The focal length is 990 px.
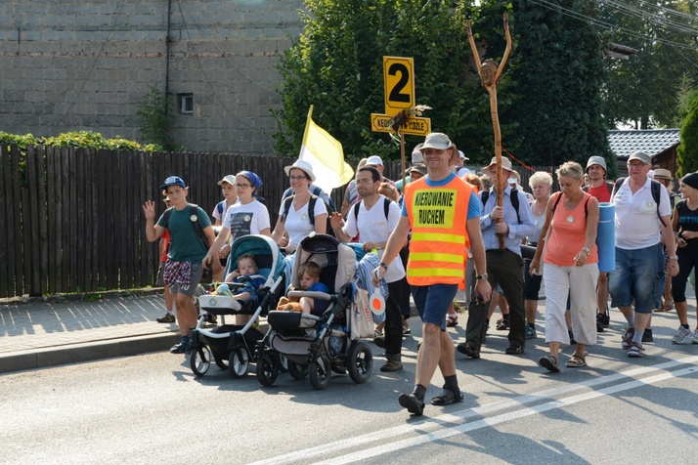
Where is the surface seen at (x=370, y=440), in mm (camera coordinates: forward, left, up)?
(6454, -137, -1350)

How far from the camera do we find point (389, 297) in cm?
907

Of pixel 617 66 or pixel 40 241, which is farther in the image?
pixel 617 66

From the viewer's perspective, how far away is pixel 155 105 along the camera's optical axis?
2643cm

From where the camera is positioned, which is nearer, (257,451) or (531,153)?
(257,451)

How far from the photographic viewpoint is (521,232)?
996cm

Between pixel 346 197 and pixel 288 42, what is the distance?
14.7m

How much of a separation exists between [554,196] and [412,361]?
2.10 metres

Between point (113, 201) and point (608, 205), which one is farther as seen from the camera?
point (113, 201)

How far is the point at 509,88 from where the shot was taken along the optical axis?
2370 centimetres

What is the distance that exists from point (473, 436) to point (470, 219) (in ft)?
5.28

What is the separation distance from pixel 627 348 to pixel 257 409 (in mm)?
4526

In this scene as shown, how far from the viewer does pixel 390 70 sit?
12.8 metres

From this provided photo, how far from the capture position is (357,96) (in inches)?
866

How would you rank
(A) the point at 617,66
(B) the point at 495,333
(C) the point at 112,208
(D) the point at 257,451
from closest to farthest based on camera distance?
(D) the point at 257,451 < (B) the point at 495,333 < (C) the point at 112,208 < (A) the point at 617,66

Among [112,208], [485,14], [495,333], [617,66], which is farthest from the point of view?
[617,66]

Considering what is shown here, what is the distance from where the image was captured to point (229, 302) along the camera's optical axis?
8702mm

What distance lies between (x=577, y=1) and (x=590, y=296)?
1590 cm

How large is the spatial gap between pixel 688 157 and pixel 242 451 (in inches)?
1130

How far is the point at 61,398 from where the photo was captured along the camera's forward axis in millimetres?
7986

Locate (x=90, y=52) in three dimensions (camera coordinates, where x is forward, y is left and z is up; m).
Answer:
(26.99, 7.01, 4.89)

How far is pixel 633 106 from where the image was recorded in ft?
186

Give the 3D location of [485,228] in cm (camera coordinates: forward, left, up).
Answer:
(1017, -140, 4)
